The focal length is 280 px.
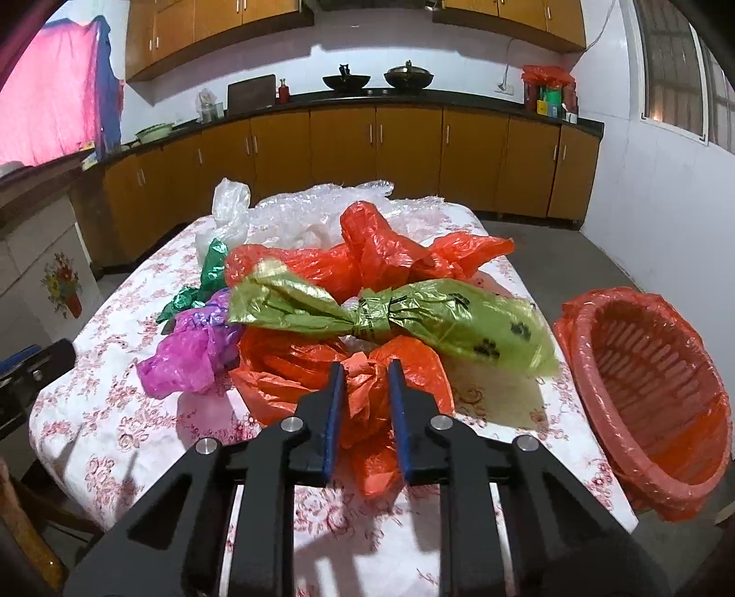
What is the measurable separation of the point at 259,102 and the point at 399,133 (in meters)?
1.171

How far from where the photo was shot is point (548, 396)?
164mm

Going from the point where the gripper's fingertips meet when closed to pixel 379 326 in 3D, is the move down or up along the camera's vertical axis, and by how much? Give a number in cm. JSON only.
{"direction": "up", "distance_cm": 2.2}

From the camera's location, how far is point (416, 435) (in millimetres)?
74

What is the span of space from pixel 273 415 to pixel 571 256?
179.0cm

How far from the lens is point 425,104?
4.208 feet

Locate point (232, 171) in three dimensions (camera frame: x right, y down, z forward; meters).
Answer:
(-0.863, -0.816, 1.533)

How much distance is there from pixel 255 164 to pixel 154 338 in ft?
5.340

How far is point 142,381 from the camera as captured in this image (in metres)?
0.112

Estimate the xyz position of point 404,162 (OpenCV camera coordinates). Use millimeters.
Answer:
(214, -789, 1504)

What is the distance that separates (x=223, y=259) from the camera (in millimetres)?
227

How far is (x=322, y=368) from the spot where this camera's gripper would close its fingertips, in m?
0.024

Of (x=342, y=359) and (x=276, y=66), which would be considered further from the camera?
(x=276, y=66)

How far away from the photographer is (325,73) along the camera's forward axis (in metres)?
1.571

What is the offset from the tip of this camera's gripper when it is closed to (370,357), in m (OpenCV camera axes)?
(0.000, -0.007, 0.014)

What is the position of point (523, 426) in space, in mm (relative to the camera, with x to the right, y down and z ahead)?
(101, 83, 149)

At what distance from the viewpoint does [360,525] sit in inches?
4.37

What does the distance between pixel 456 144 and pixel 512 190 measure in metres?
0.474

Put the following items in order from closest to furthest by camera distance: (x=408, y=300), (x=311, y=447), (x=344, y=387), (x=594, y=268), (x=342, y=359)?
(x=311, y=447) → (x=344, y=387) → (x=342, y=359) → (x=408, y=300) → (x=594, y=268)

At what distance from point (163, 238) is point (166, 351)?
6.731ft

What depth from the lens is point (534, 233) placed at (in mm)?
1569

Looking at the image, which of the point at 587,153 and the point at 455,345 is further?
the point at 587,153

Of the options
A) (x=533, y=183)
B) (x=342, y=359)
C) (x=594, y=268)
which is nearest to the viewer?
(x=342, y=359)

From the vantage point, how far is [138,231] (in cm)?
134.1

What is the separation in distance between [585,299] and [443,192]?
150.7 centimetres

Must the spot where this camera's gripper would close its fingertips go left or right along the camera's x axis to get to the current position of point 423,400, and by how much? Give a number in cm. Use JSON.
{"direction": "right", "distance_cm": 1.8}

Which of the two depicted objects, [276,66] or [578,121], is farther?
[276,66]
